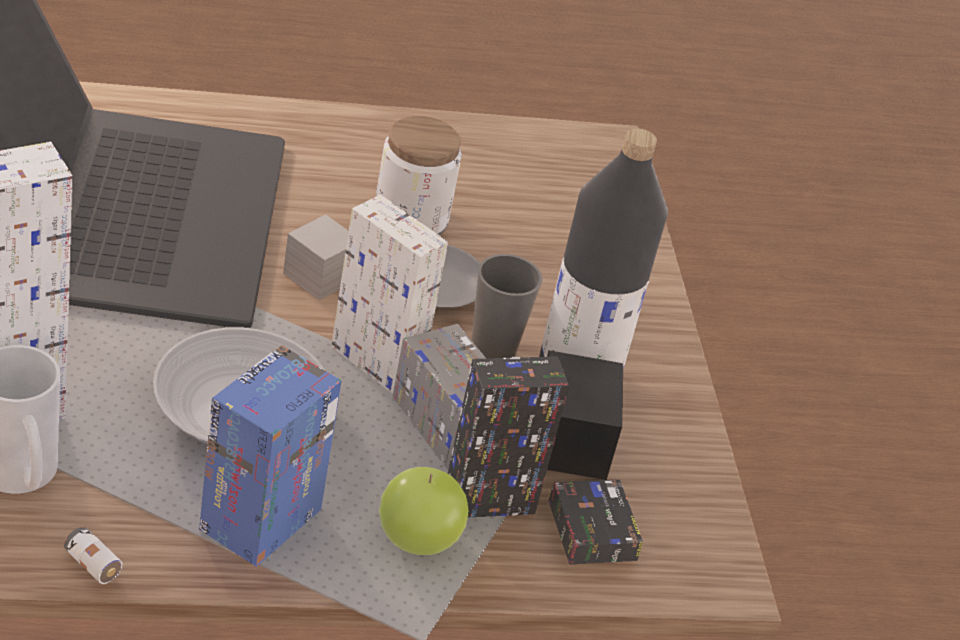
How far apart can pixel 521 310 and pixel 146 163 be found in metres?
0.493

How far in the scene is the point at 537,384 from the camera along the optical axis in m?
1.660

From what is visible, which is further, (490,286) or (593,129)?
(593,129)

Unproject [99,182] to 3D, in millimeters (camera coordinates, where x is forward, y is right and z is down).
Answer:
(2034, -418, -151)

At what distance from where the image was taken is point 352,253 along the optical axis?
5.977 feet

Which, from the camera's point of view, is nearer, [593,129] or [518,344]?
[518,344]

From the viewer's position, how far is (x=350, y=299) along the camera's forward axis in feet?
6.083

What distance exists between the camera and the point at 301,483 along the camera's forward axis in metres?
1.662

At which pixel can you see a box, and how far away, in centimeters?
[386,287], 180.7 centimeters

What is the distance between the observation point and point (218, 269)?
6.416 feet

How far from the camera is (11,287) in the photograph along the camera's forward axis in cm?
162.9

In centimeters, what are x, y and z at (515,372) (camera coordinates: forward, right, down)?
(166.8, 3.2, 4.7)

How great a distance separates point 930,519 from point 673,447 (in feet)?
4.444

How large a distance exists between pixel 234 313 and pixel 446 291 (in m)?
0.240

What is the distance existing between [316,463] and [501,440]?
0.558ft

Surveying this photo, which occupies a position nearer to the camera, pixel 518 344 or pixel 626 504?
pixel 626 504

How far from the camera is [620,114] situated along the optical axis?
389.1cm

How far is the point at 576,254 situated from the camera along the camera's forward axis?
5.901 feet
